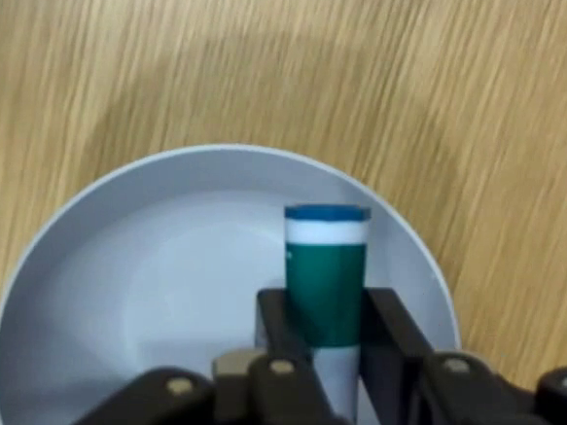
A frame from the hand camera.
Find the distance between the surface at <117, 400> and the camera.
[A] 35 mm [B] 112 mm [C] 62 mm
B
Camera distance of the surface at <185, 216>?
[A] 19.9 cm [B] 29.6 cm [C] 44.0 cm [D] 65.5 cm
B
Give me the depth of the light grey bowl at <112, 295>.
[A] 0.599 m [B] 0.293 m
B
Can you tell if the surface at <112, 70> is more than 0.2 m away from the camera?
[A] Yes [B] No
A
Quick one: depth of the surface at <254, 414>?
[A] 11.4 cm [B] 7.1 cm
A
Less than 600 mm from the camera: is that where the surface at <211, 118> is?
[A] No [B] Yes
B
